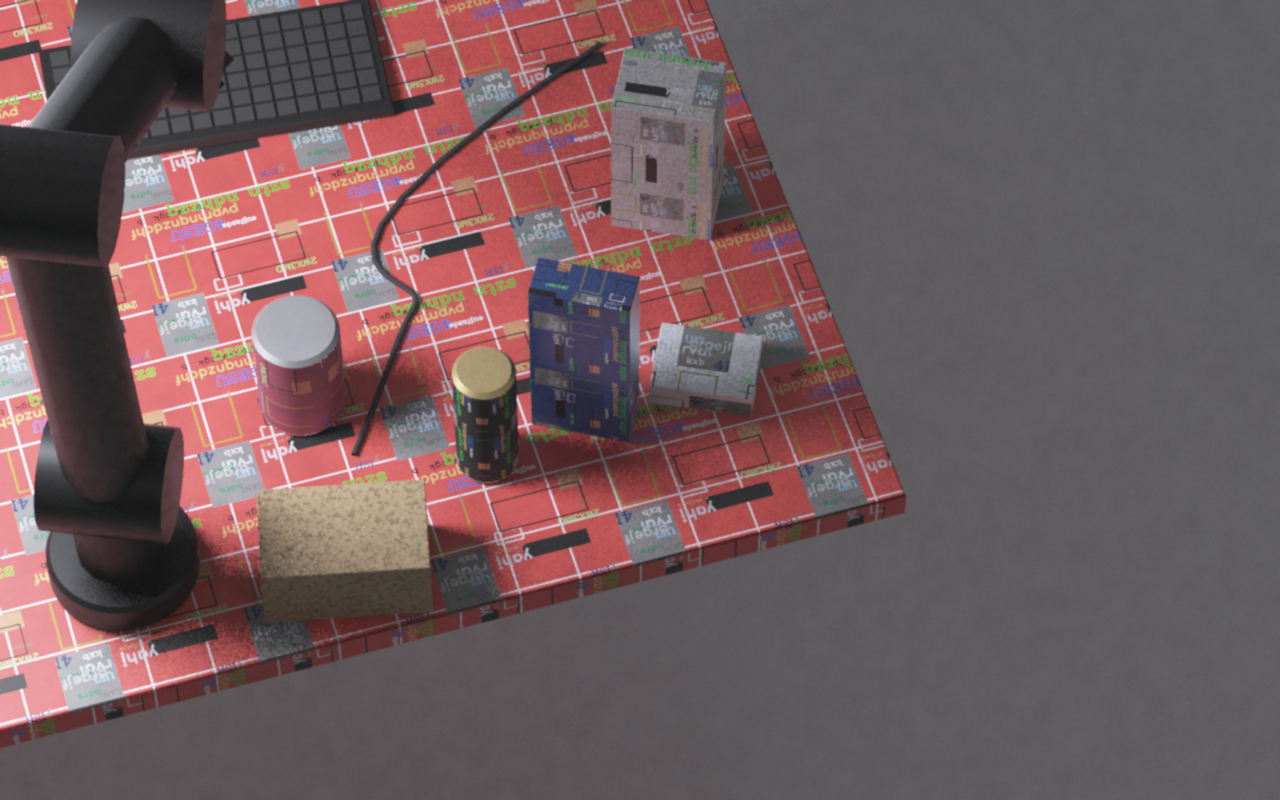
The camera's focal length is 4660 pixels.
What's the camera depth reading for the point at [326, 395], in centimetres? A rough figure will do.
The depth is 392 cm.
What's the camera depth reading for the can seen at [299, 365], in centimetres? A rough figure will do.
The depth is 387 cm.
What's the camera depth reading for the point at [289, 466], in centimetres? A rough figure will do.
The depth is 394 cm.
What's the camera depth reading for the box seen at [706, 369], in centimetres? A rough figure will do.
The depth is 396 cm.
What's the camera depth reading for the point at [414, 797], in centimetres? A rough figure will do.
The depth is 483 cm.
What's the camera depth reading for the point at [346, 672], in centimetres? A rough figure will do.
The depth is 492 cm.
